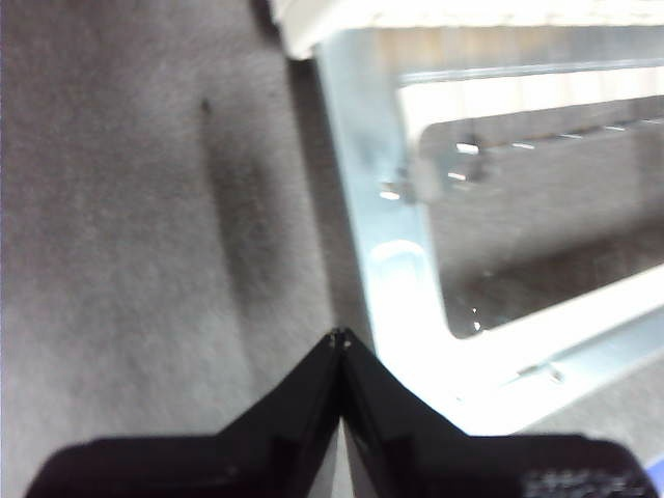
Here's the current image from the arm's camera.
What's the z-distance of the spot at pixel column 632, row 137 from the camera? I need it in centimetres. 30.0 centimetres.
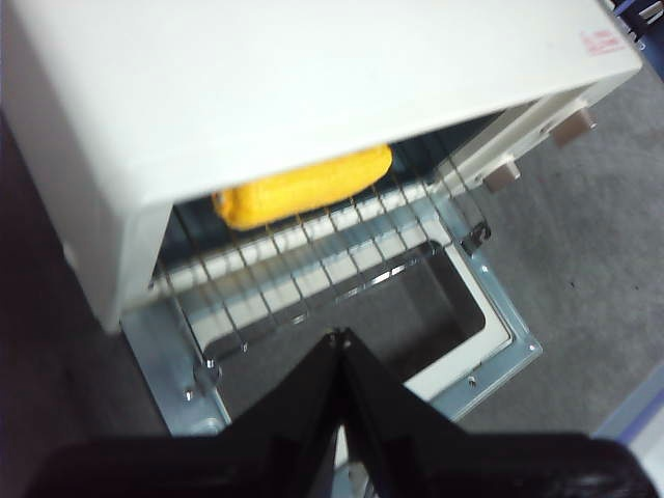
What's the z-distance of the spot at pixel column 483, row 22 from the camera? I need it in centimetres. 26.2 centimetres.
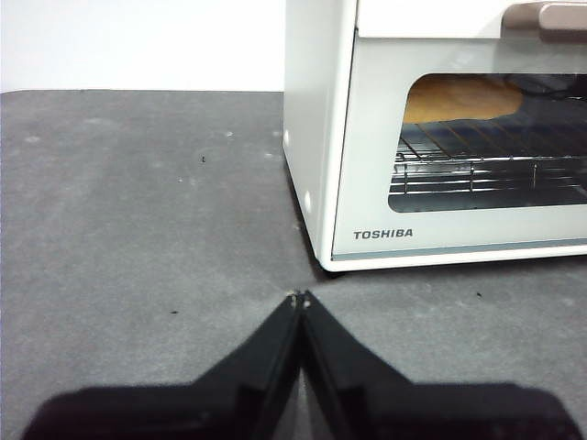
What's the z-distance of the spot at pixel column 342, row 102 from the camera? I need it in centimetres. 22.1 centimetres.
